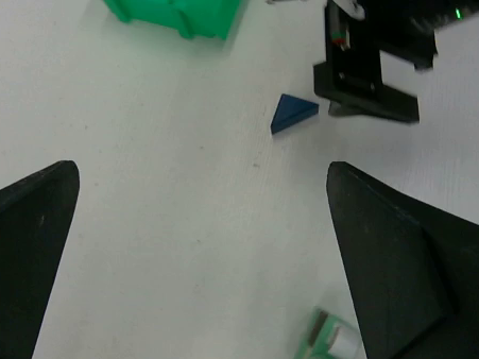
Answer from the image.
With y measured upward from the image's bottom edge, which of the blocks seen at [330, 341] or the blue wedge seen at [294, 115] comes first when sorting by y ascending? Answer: The blocks.
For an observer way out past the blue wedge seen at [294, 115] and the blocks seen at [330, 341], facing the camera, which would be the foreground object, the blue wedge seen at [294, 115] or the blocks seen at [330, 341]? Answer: The blue wedge.
